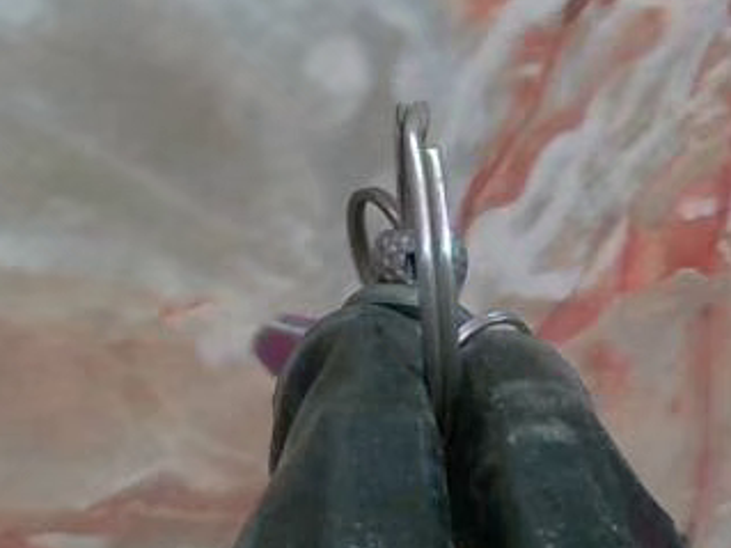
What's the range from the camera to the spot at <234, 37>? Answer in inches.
Roughly 12 inches from the viewpoint.

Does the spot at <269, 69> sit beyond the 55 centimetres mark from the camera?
no

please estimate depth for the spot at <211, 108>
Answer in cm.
The depth is 31 centimetres.

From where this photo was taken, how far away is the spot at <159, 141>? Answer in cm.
Close to 30 centimetres.

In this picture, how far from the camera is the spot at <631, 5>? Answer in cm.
Depth: 39 centimetres.

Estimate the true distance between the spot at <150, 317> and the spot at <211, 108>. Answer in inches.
About 3 inches.

